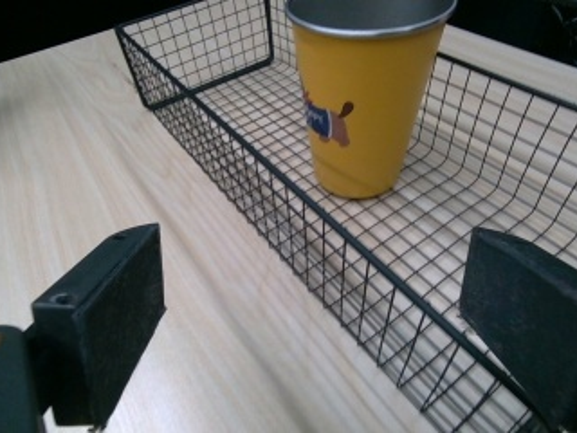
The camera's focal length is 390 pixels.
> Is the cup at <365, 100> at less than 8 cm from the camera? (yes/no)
No.
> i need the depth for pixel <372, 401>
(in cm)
17.9 cm.
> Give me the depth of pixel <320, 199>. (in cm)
26.6 cm.
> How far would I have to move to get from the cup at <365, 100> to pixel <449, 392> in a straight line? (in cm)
14.4 cm.
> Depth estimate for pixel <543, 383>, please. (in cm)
7.2 cm.
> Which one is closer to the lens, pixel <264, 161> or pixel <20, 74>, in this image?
Pixel <264, 161>.
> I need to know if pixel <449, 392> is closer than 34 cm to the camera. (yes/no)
Yes.
